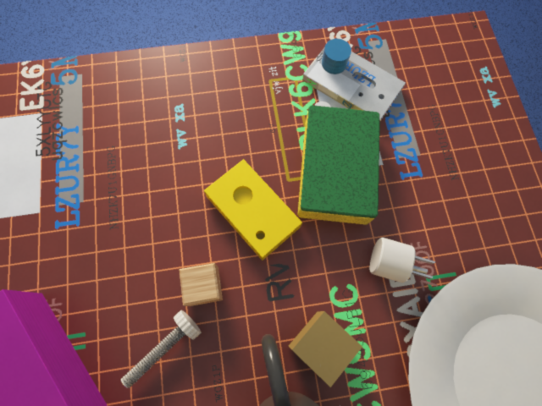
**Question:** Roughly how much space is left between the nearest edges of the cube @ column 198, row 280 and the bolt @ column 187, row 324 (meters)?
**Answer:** 0.005

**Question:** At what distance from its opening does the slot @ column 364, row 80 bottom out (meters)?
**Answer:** 0.005

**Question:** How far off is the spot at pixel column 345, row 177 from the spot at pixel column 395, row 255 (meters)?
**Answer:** 0.077

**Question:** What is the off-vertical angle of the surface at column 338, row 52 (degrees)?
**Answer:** 90

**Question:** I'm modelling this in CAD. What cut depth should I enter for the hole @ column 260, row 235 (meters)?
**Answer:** 0.010

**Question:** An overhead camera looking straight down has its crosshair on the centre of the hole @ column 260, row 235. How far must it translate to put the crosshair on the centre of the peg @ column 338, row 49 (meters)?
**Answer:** 0.193

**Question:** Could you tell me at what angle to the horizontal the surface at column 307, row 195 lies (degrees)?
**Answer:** 0

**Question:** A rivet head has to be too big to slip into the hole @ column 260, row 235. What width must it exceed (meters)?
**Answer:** 0.008

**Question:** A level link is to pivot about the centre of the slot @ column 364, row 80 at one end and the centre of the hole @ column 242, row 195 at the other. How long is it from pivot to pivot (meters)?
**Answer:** 0.171

